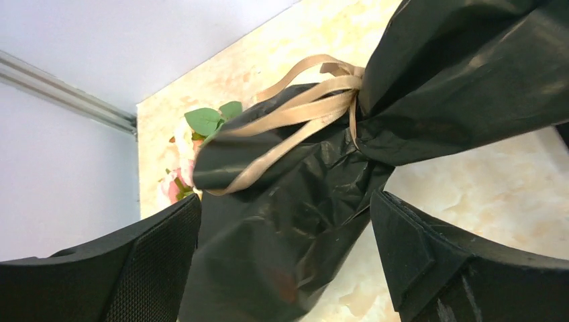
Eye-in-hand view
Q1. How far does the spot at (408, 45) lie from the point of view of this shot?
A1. 14.0 centimetres

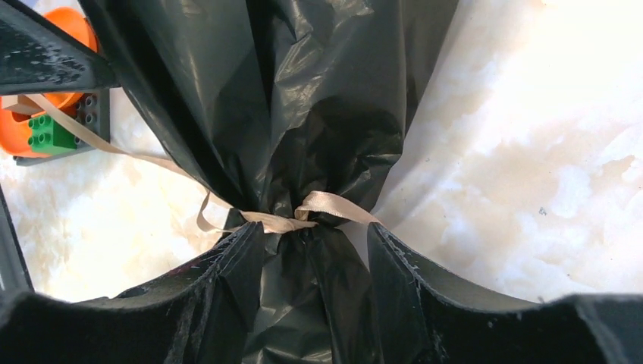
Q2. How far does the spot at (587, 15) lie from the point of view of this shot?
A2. 16.7 centimetres

